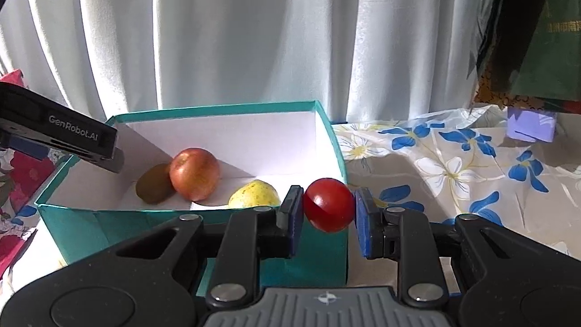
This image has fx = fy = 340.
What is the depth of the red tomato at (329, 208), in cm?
13.9
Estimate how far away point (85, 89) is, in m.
0.54
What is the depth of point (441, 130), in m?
0.58
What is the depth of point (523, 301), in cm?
4.8
